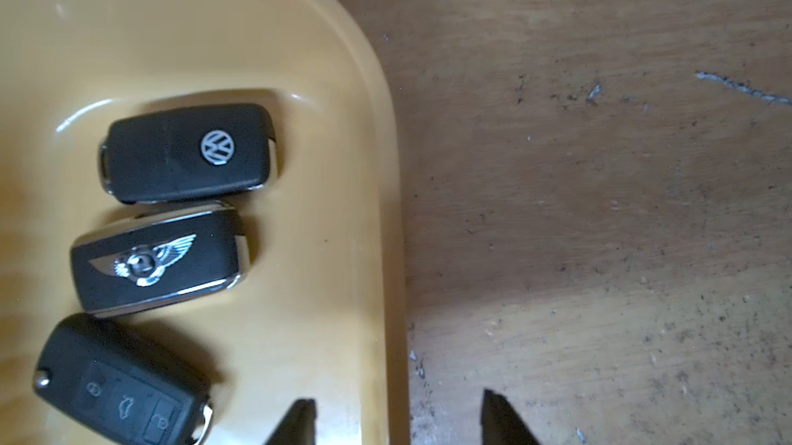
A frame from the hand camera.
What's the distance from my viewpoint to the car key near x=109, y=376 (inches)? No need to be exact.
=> Approx. 5 in
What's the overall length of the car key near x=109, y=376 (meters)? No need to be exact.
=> Approx. 0.07 m
